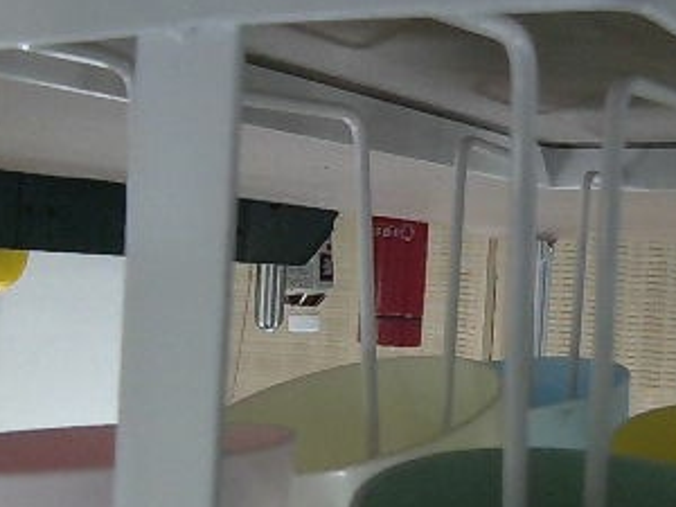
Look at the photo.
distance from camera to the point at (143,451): 0.153 metres
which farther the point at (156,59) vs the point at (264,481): the point at (264,481)
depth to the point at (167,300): 0.149 metres
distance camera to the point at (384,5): 0.124 metres
